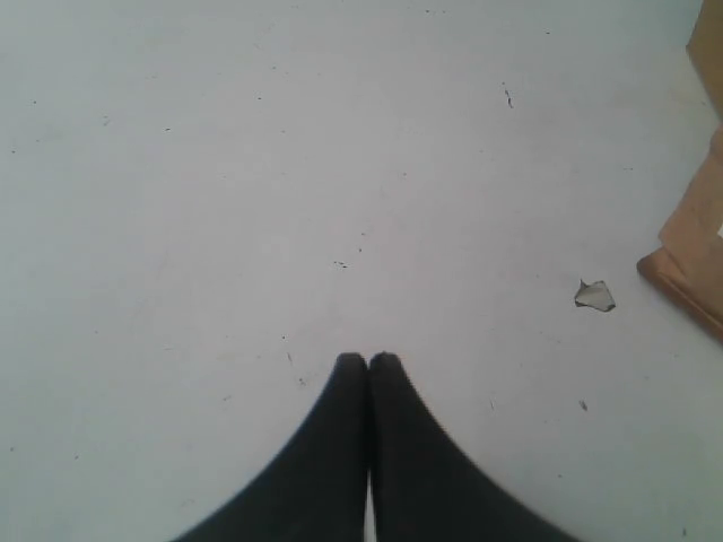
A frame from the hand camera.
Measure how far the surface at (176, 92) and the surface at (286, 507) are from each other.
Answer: 488mm
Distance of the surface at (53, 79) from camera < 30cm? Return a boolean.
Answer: false
